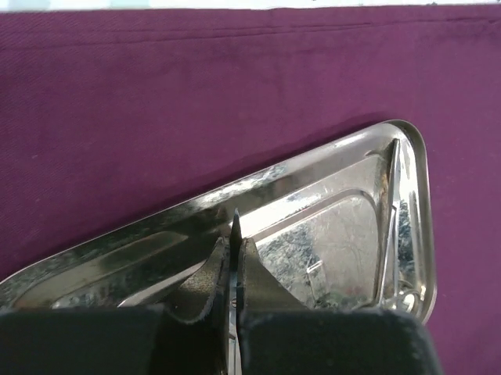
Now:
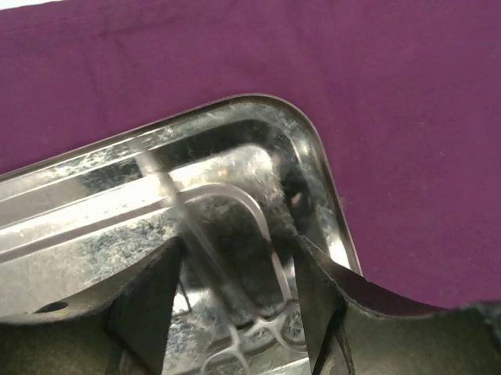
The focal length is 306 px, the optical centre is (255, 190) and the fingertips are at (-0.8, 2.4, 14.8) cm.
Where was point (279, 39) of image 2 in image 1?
[405, 72]
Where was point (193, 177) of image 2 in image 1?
[339, 183]
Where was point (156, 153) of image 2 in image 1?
[323, 163]
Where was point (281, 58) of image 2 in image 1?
[405, 87]
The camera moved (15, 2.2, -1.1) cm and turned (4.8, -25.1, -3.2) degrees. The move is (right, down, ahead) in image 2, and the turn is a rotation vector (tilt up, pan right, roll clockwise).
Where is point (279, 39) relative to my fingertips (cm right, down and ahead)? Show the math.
Match in image 1: (405, 72)
Lens distortion: small
Corrected for the turn = (405, 72) rotated by (-4.8, 25.1, 3.2) degrees = (634, 74)
Shift in x = 634 − 279 = 355 px
Pixels from centre = 634 − 255 = 379 px
Depth = (focal length × move right − pixels from centre × move ahead) ÷ shift = (306 × 15 − 379 × (-1.1)) ÷ 355 = (4590 − (-416.9)) ÷ 355 = 5006.9 ÷ 355 = 14.1 cm
Right of the camera = (x − centre x) × depth ÷ focal length = (279 − 255) × 14.1 ÷ 306 = 1.1 cm
Down from the camera = (y − centre y) × depth ÷ focal length = (39 − 190) × 14.1 ÷ 306 = -7.0 cm
From the fingertips = (right, down, depth) − fingertips = (1.1, -7.0, 14.1) − (-0.8, 2.4, 14.8) = (1.9, -9.4, -0.7) cm
Would the fingertips close on that exact spot? no
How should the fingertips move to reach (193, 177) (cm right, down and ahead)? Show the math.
Match in image 1: (339, 183)
Lens distortion: small
Corrected for the turn = (339, 183) rotated by (-4.8, 25.1, 3.2) degrees = (516, 221)
Shift in x = 516 − 193 = 323 px
Pixels from centre = 516 − 255 = 261 px
Depth = (focal length × move right − pixels from centre × move ahead) ÷ shift = (306 × 15 − 261 × (-1.1)) ÷ 323 = (4590 − (-287.1)) ÷ 323 = 4877.1 ÷ 323 = 15.1 cm
Right of the camera = (x − centre x) × depth ÷ focal length = (193 − 255) × 15.1 ÷ 306 = -3.1 cm
Down from the camera = (y − centre y) × depth ÷ focal length = (177 − 190) × 15.1 ÷ 306 = -0.6 cm
From the fingertips = (right, down, depth) − fingertips = (-3.1, -0.6, 15.1) − (-0.8, 2.4, 14.8) = (-2.3, -3.0, 0.3) cm
Would the fingertips close on that exact spot? no
